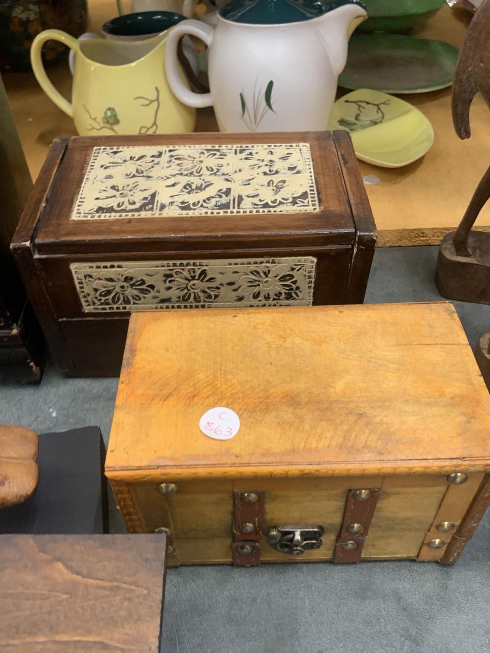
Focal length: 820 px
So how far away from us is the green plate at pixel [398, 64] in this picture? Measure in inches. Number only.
32
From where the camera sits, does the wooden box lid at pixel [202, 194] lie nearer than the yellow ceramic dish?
Yes
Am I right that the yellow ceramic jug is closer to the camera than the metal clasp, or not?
No
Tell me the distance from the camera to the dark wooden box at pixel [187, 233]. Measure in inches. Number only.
20
